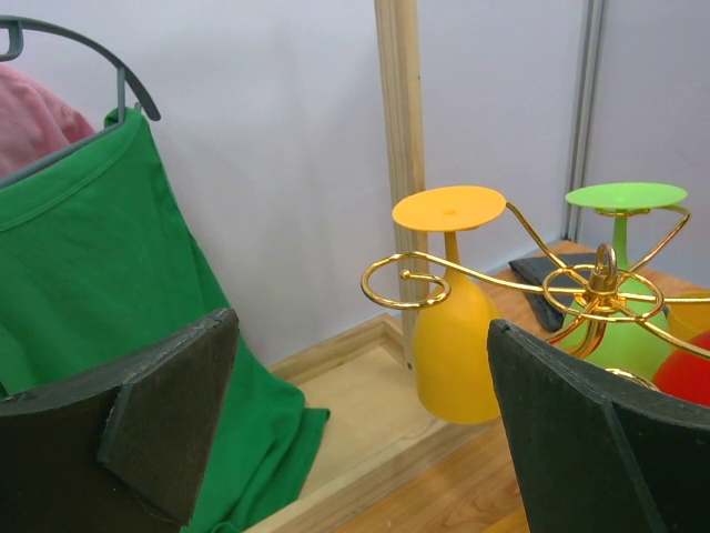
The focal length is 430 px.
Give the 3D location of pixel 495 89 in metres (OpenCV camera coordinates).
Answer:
(0.233, -0.316, 0.752)

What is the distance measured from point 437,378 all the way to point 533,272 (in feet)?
1.718

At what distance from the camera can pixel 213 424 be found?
0.426 feet

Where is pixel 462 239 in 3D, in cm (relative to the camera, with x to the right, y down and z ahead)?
(19.4, -6.1, 84.1)

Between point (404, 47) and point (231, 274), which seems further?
point (231, 274)

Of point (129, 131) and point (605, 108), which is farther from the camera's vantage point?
point (605, 108)

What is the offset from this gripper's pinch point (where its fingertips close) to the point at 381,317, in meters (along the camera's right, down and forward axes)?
(0.031, 0.056, 0.548)

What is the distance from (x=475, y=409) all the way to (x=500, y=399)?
213 mm

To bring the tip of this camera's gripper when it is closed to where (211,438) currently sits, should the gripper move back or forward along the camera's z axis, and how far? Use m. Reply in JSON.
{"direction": "back", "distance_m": 0.020}

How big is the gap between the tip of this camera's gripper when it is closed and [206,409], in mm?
55

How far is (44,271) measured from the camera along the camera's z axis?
0.282m

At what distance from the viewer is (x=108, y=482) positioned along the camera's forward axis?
0.077 m

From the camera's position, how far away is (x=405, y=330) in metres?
0.596

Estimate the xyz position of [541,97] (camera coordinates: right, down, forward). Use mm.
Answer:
(342, -329, 817)

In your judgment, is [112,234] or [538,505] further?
[112,234]

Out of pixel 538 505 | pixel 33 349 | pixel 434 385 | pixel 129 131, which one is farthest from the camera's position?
pixel 129 131

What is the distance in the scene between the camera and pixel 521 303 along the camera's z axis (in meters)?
0.771

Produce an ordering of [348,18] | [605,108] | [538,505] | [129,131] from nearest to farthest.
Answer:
1. [538,505]
2. [129,131]
3. [348,18]
4. [605,108]

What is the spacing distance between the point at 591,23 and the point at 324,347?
76.0cm

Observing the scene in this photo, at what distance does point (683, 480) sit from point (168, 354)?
0.329 ft

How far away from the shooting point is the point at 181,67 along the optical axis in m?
0.498

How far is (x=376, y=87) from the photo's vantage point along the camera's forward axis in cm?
63.5

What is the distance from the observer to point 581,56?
82.4 cm

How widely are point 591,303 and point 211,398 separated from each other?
19.0 centimetres

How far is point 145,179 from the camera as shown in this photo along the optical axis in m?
0.412

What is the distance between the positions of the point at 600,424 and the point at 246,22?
57.7 cm

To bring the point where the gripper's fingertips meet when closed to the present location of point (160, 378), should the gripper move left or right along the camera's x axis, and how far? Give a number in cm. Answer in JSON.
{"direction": "left", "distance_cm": 4.4}
